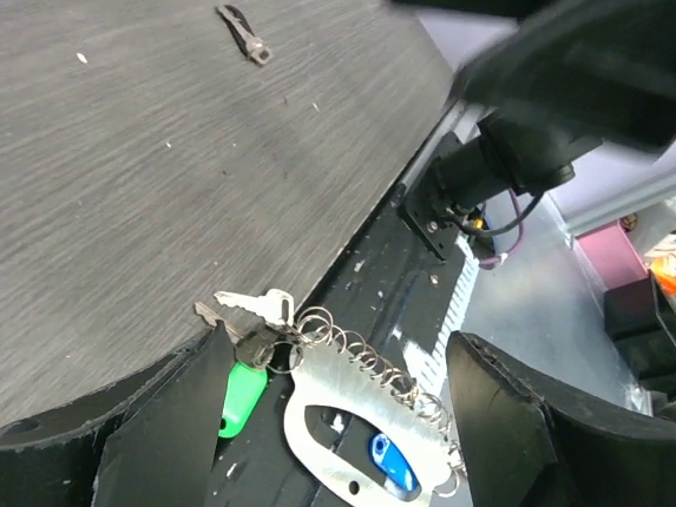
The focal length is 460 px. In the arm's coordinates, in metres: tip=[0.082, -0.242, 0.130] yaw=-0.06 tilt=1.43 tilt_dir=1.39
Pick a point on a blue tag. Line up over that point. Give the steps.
Blue tag: pixel (388, 459)
Where the gripper would land: (181, 410)
Offset right in the image ≈ 0.142 m
Offset up in the image ≈ -0.010 m
Image right, in the arm's axes = (cos(yaw), sin(yaw)) = (cos(-0.06), sin(-0.06)) = (0.998, -0.060)
Image up, in the arm's axes = (-sin(yaw), cos(yaw)) = (0.060, 0.998)
Move = offset right × image right + offset up × image up = 0.142 × (0.998, -0.060) + (-0.010) × (0.060, 0.998) = (0.141, -0.018) m
Goal = tip + move = (0.082, -0.242) + (0.141, -0.018) = (0.223, -0.260) m
Length of the move = √(0.141² + (-0.018)²) = 0.142 m
Lined up before moving (within 0.02 m)? 0.142 ≥ 0.02, so no
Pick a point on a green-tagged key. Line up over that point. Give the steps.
Green-tagged key: pixel (247, 383)
Where the gripper would land: (181, 410)
Offset right in the image ≈ 0.034 m
Offset up in the image ≈ 0.019 m
Image right, in the arm's axes = (cos(yaw), sin(yaw)) = (cos(-0.06), sin(-0.06)) = (0.998, -0.060)
Image up, in the arm's axes = (-sin(yaw), cos(yaw)) = (0.060, 0.998)
Move = offset right × image right + offset up × image up = 0.034 × (0.998, -0.060) + 0.019 × (0.060, 0.998) = (0.035, 0.017) m
Goal = tip + move = (0.082, -0.242) + (0.035, 0.017) = (0.117, -0.225) m
Length of the move = √(0.035² + 0.017²) = 0.039 m
Lined up before moving (within 0.02 m)? 0.039 ≥ 0.02, so no
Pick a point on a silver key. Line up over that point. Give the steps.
Silver key: pixel (275, 305)
Where the gripper would land: (181, 410)
Offset right in the image ≈ 0.048 m
Offset up in the image ≈ 0.073 m
Image right, in the arm's axes = (cos(yaw), sin(yaw)) = (cos(-0.06), sin(-0.06)) = (0.998, -0.060)
Image up, in the arm's axes = (-sin(yaw), cos(yaw)) = (0.060, 0.998)
Move = offset right × image right + offset up × image up = 0.048 × (0.998, -0.060) + 0.073 × (0.060, 0.998) = (0.052, 0.070) m
Goal = tip + move = (0.082, -0.242) + (0.052, 0.070) = (0.134, -0.172) m
Length of the move = √(0.052² + 0.070²) = 0.087 m
Lined up before moving (within 0.02 m)? 0.087 ≥ 0.02, so no
